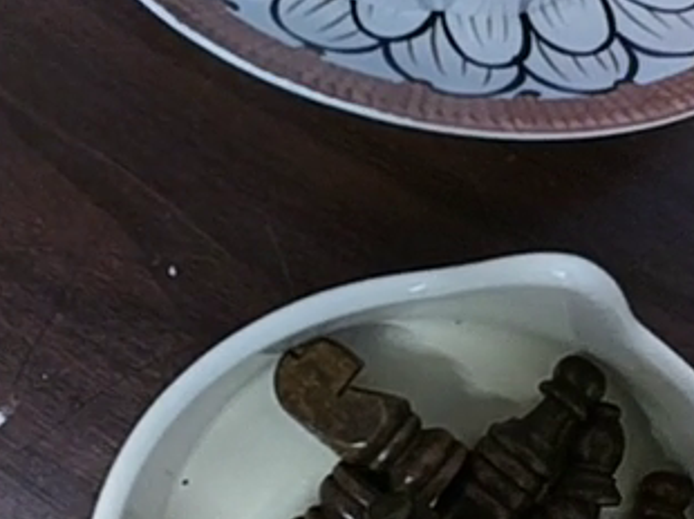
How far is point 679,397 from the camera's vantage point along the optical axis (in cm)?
12.5

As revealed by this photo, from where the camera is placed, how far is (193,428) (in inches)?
5.51

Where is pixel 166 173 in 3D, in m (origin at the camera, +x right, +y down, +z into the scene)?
(-0.041, -0.019, 0.167)

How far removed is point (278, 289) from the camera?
0.538 ft

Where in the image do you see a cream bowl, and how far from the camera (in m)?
(392, 287), 0.125 m

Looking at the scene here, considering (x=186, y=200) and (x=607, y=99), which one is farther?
(x=186, y=200)

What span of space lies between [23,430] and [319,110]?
9.9 centimetres

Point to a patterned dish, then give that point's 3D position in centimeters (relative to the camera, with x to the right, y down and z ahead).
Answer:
(457, 21), at (2.4, -5.2, 15.9)

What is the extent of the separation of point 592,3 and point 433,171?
5.4 centimetres

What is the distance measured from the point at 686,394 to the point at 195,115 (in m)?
0.12

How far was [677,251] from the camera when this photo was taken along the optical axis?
0.544ft

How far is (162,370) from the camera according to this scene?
0.16 m

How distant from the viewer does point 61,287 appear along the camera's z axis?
0.536 feet

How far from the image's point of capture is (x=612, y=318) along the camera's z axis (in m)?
0.11

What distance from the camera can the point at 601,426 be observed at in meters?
0.14

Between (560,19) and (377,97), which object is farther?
(560,19)

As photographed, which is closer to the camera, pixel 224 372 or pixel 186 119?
pixel 224 372

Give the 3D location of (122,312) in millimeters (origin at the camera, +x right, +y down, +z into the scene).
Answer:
(-50, 12, 163)

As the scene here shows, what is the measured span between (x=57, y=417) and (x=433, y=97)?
10.6 cm
